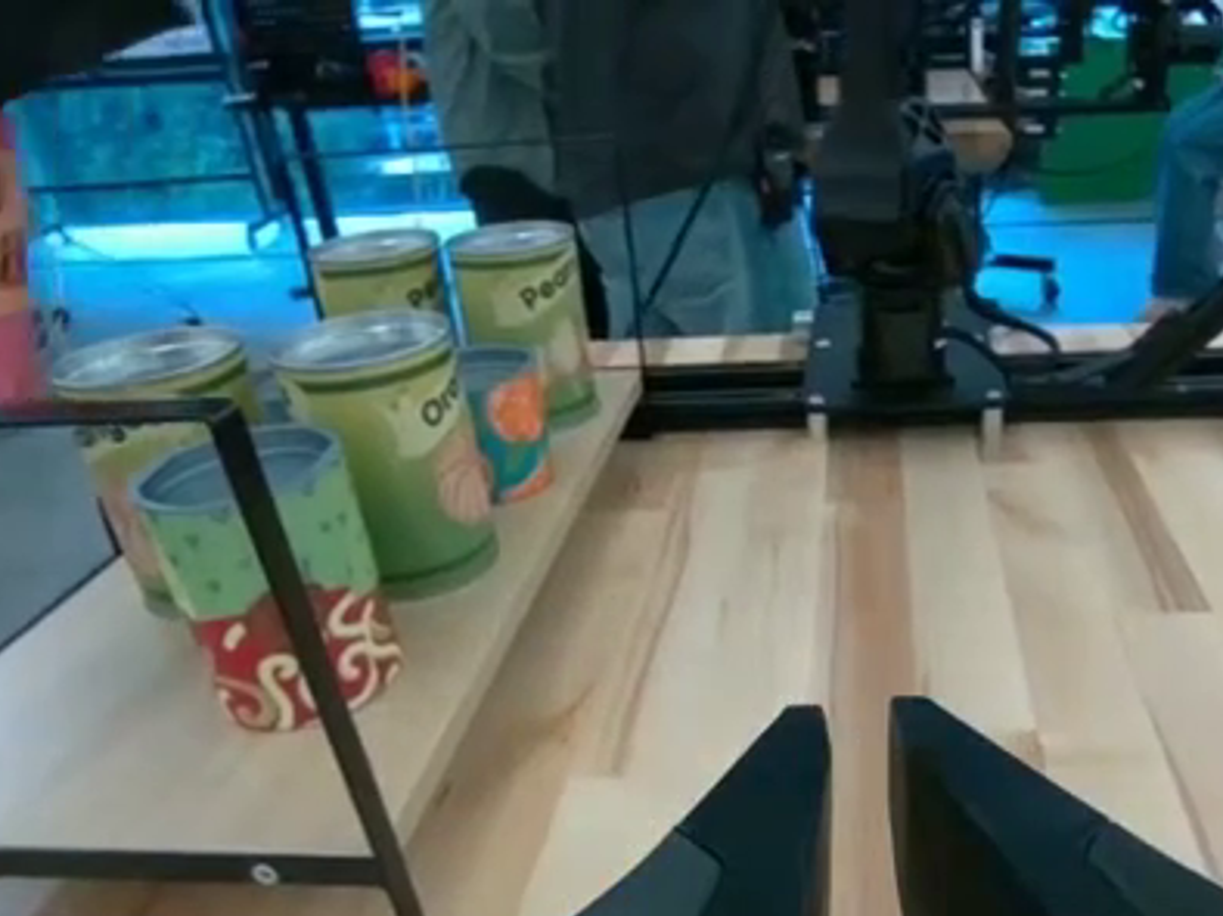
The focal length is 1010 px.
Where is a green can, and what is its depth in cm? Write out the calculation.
Pixel: (364, 371)
Opposite edges: (353, 313), (429, 595)
Span in the image = sqrt((429 - 353)**2 + (595 - 313)**2) = 292 px
Real span ~ 11.3 cm
Distance from the camera = focal length * real span / span in the image = 1010 * 11.3 / 292 = 39.1 cm
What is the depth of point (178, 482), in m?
0.309
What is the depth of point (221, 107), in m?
3.357
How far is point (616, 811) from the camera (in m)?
0.359
